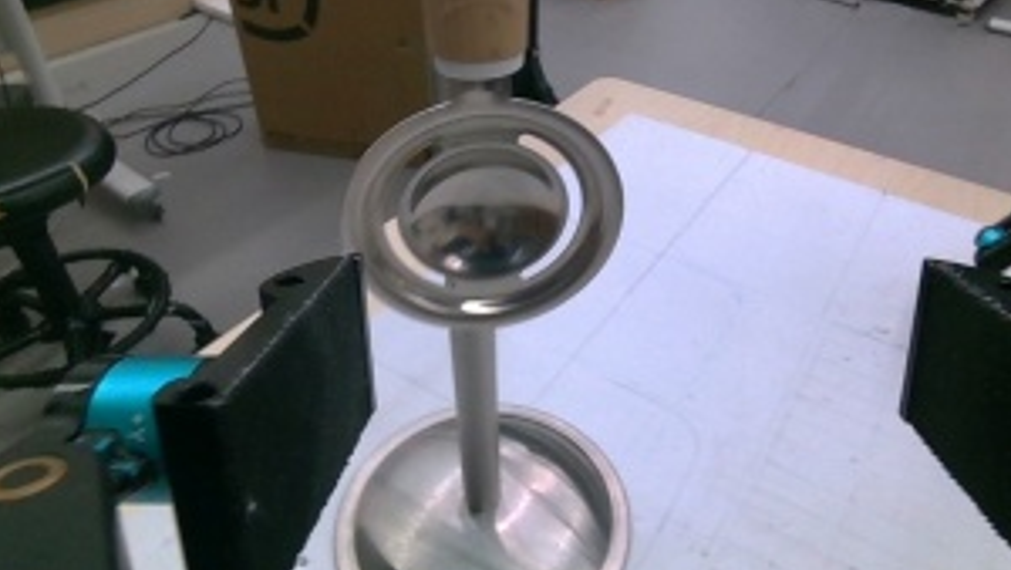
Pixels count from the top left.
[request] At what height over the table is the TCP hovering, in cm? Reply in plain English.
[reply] To bring its tips level with the table, the hand must descend 25.8cm.
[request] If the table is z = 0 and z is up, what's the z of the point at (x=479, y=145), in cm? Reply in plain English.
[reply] The point at (x=479, y=145) is 24.5cm above the table.
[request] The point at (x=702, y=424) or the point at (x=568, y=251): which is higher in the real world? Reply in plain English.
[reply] Of the point at (x=702, y=424) and the point at (x=568, y=251), the point at (x=568, y=251) is higher.
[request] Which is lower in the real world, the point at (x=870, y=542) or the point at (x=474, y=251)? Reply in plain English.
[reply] Of the point at (x=870, y=542) and the point at (x=474, y=251), the point at (x=870, y=542) is lower.
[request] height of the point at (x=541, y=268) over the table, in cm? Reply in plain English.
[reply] Relative to the table, the height of the point at (x=541, y=268) is 21.0cm.
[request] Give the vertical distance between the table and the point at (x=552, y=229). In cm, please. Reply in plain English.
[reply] Relative to the table, the height of the point at (x=552, y=229) is 22.1cm.
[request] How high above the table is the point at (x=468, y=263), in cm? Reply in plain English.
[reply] Measured up from the table, the point at (x=468, y=263) is at 21.4cm.
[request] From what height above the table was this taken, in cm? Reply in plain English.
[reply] The camera is 33.3cm above the table.
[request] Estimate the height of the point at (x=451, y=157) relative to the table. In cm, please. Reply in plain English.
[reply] Measured up from the table, the point at (x=451, y=157) is at 24.2cm.
